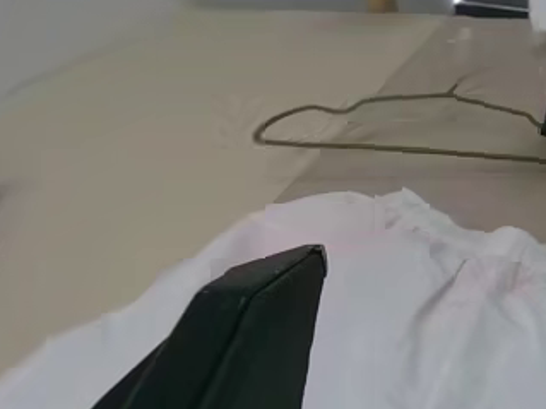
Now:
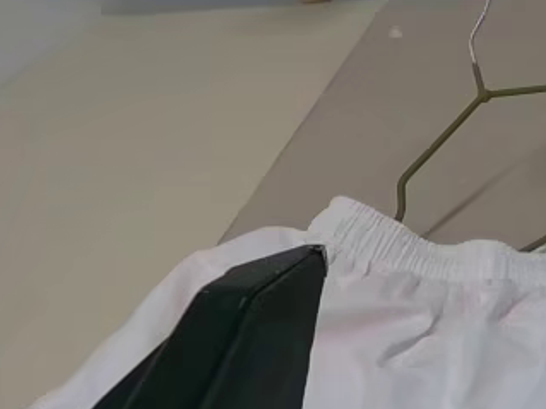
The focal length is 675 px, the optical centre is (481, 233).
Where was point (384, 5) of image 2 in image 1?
[443, 22]
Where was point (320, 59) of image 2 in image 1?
[378, 65]
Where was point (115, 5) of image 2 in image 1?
out of view
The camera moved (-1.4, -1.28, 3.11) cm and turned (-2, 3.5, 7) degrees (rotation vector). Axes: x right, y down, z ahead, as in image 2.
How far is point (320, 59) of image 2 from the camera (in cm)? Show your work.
Match in image 1: (378, 65)
Lens distortion: small
Without the rotation = (378, 65) rotated by (2, -3.5, -7) degrees = (313, 54)
Shift in x = 313 - 320 = -7 px, too small to triangulate
Estimated depth ≈ 66.4 cm
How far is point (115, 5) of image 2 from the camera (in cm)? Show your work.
Match in image 1: out of view, so can't triangulate
Estimated depth ≈ 85.4 cm
